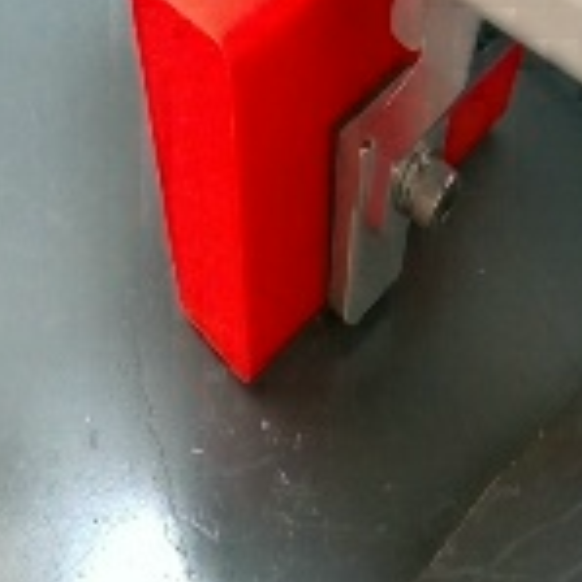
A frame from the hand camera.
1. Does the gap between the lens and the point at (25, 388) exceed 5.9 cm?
yep
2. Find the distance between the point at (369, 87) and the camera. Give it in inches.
around 4.7 in
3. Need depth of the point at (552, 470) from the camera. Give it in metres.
around 0.113 m
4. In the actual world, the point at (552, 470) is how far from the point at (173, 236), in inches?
around 3.3 in
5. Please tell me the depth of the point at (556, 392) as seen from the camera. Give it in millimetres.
around 140 mm
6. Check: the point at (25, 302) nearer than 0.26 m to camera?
yep
